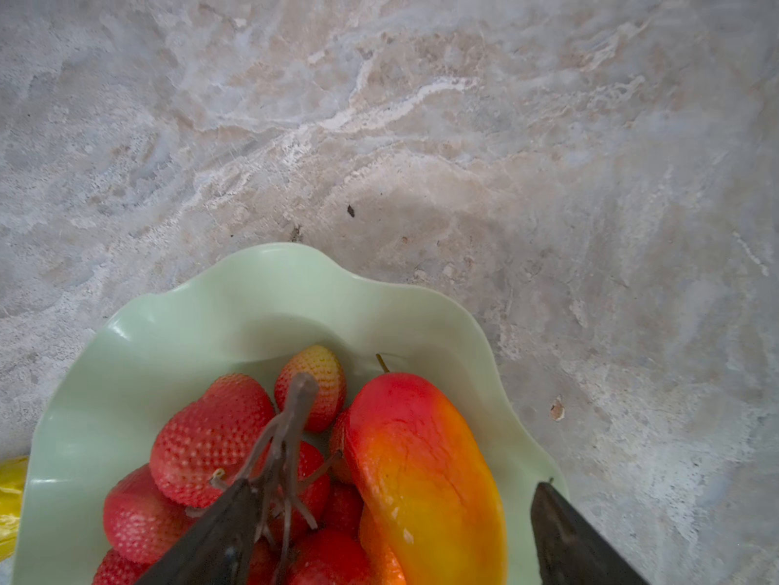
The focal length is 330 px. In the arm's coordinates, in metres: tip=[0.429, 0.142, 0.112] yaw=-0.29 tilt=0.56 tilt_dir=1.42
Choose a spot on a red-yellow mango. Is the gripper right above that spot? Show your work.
Red-yellow mango: pixel (427, 471)
Where the gripper would land: (395, 492)
Gap right in the image ≈ 0.010 m
Gap up in the image ≈ 0.006 m
Image right, in the arm's axes = (cos(yaw), sin(yaw)) = (cos(-0.29), sin(-0.29)) = (0.958, -0.286)
Image up, in the arm's axes = (-sin(yaw), cos(yaw)) = (0.286, 0.958)
Move = gap right × image right + gap up × image up = 0.010 × (0.958, -0.286) + 0.006 × (0.286, 0.958) = (0.011, 0.003) m
Target = tip + move = (0.429, 0.142) + (0.011, 0.003) = (0.440, 0.145) m
Distance to move = √(0.011² + 0.003²) = 0.011 m
Lined up (within 0.02 m)? 0.011 < 0.02, so yes
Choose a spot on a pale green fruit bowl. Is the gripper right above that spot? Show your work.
Pale green fruit bowl: pixel (189, 324)
Where the gripper would land: (395, 492)
Gap right in the image ≈ -0.099 m
Gap up in the image ≈ 0.051 m
Image right, in the arm's axes = (cos(yaw), sin(yaw)) = (cos(-0.29), sin(-0.29)) = (0.958, -0.286)
Image up, in the arm's axes = (-sin(yaw), cos(yaw)) = (0.286, 0.958)
Move = gap right × image right + gap up × image up = -0.099 × (0.958, -0.286) + 0.051 × (0.286, 0.958) = (-0.080, 0.077) m
Target = tip + move = (0.429, 0.142) + (-0.080, 0.077) = (0.349, 0.219) m
Distance to move = √((-0.080)² + 0.077²) = 0.111 m
Lined up (within 0.02 m)? 0.111 ≥ 0.02, so no
